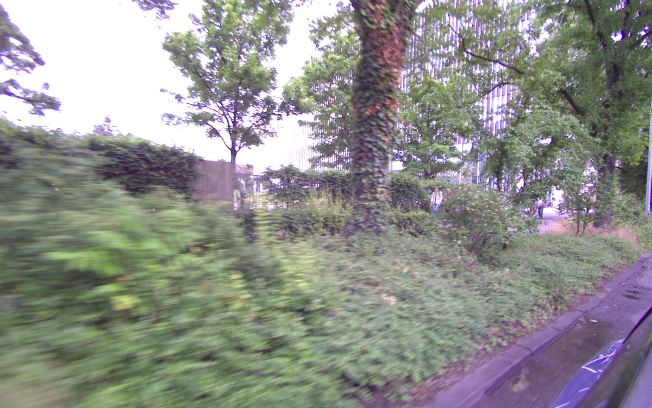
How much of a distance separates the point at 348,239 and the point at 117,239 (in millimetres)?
2911

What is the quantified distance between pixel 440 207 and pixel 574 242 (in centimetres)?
415

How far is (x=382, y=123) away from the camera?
15.9 ft

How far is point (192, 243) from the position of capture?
6720mm

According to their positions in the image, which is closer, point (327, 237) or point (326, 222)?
point (327, 237)

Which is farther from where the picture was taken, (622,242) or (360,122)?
(622,242)

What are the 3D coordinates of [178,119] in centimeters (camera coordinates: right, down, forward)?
(-573, -309, 1347)

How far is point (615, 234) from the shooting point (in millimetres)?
9973

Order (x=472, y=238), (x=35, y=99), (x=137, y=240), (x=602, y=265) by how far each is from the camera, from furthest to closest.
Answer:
1. (x=35, y=99)
2. (x=602, y=265)
3. (x=472, y=238)
4. (x=137, y=240)

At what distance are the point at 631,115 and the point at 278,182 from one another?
11.7 m

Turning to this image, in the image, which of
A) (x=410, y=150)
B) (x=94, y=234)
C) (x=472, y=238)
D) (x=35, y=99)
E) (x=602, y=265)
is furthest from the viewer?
(x=410, y=150)

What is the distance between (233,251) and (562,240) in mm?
7936

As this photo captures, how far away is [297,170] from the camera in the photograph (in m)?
12.5

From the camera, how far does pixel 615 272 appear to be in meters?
6.42

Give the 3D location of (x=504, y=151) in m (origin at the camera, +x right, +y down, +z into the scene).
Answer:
(3.77, -0.97, 6.95)

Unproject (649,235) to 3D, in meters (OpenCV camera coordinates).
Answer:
(11.19, 1.15, 11.52)

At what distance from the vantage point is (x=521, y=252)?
6.61 metres

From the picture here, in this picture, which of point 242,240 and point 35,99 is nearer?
point 242,240

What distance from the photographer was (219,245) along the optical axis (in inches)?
263

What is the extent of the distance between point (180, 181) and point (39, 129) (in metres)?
3.26

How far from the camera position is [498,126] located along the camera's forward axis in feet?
22.7

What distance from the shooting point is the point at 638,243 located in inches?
388

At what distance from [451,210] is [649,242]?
30.9 feet
